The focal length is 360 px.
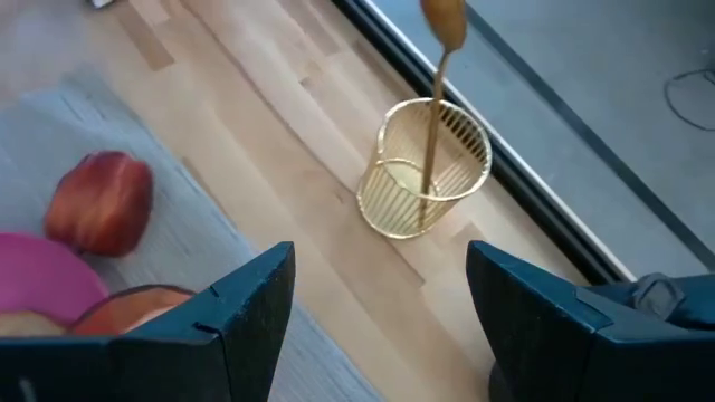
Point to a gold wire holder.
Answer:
(425, 168)

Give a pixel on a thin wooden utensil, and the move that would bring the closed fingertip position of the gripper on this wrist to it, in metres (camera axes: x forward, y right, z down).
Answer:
[448, 28], offset (0.113, 0.045, -0.123)

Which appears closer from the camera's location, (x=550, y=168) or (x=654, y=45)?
(x=550, y=168)

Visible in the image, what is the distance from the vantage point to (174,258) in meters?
0.299

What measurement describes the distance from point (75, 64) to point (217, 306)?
0.395 m

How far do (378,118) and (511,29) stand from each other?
1.557 m

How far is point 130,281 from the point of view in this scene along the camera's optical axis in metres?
0.287

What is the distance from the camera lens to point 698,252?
135.1 cm

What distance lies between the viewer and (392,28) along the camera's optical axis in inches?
15.55

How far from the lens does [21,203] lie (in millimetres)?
295

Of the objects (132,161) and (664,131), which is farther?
(664,131)

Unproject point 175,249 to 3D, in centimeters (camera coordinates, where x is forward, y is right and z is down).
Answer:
(30.1, -14.8, 3.9)

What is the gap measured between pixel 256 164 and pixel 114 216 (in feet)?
0.400

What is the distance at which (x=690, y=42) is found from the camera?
5.711ft

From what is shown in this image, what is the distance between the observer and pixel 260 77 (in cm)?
37.0

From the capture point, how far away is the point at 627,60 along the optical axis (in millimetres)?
1647

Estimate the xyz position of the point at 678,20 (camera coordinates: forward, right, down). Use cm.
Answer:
(178.3, 156.5, -88.1)

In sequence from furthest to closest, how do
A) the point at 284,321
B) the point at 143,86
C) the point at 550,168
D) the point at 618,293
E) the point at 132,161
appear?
the point at 550,168
the point at 143,86
the point at 132,161
the point at 618,293
the point at 284,321

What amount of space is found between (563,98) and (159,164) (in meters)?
1.625
